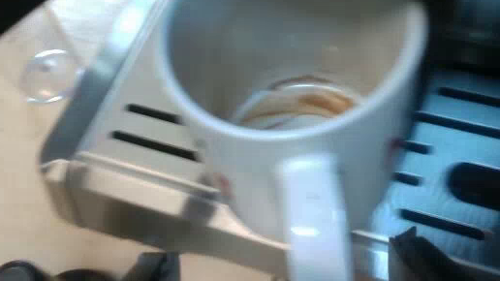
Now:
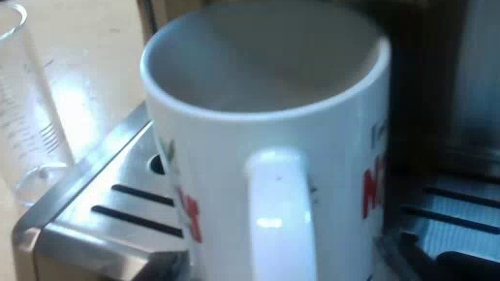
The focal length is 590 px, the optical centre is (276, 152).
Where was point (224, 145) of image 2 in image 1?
[255, 153]
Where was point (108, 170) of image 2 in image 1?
[115, 86]
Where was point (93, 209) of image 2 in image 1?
[113, 136]
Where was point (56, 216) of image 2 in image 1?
[77, 144]
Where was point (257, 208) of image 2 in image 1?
[297, 227]
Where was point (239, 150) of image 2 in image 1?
[270, 157]
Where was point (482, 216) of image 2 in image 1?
[491, 120]
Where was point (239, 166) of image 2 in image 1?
[270, 166]
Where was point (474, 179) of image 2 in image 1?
[484, 76]
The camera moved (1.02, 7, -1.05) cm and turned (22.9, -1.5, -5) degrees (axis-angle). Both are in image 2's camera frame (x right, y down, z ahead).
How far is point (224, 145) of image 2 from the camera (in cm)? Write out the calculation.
Same point in image 1: (255, 153)
Lens distortion: small
Without the rotation = (255, 153) rotated by (-22.9, 1.5, 5) degrees = (258, 401)
Parallax in y = 401 - 145 = 256 px
Pixels from centre = 401 - 152 = 249 px
Depth = (focal length × move down - pixels from centre × move ahead) / parallax = (590 × 7 - 249 × (-1.05)) / 256 = (4130 - (-261.45)) / 256 = 4391.45 / 256 = 17.2 cm
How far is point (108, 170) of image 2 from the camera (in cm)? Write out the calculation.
Same point in image 1: (115, 86)
Lens distortion: small
Without the rotation = (115, 86) rotated by (-22.9, 1.5, 5) degrees = (123, 312)
Parallax in y = 312 - 170 = 142 px
Pixels from centre = 312 - 152 = 160 px
Depth = (focal length × move down - pixels from centre × move ahead) / parallax = (590 × 7 - 160 × (-1.05)) / 142 = (4130 - (-168)) / 142 = 4298 / 142 = 30.3 cm
